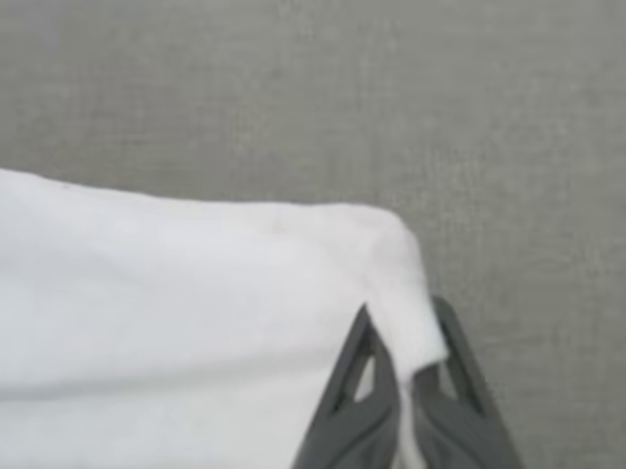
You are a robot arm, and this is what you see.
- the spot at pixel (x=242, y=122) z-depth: 28.5 cm
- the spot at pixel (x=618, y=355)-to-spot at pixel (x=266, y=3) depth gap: 10.3 cm
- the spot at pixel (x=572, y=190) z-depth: 25.4 cm
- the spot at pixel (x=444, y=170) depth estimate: 26.4 cm
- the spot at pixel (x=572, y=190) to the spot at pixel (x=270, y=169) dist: 12.3 cm
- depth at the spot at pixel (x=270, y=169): 27.2 cm
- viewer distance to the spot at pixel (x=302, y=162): 27.2 cm
